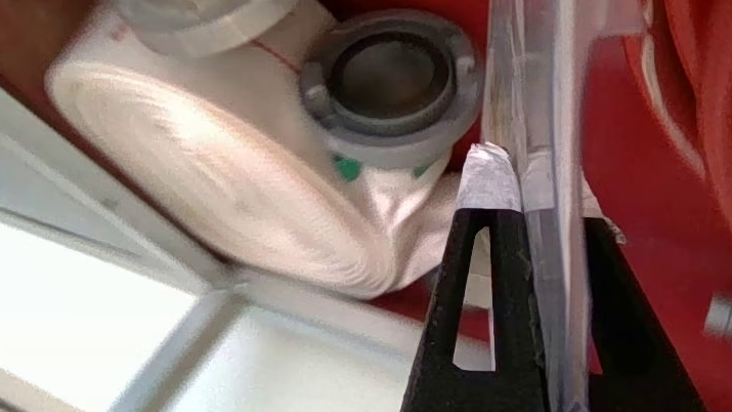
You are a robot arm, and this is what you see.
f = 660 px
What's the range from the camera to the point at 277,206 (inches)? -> 18.4in
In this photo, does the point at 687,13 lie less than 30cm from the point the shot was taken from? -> yes
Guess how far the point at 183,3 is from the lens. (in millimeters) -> 317mm
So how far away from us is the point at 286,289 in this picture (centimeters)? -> 58.0cm
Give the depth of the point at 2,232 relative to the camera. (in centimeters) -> 86.0cm
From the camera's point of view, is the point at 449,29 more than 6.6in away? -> yes
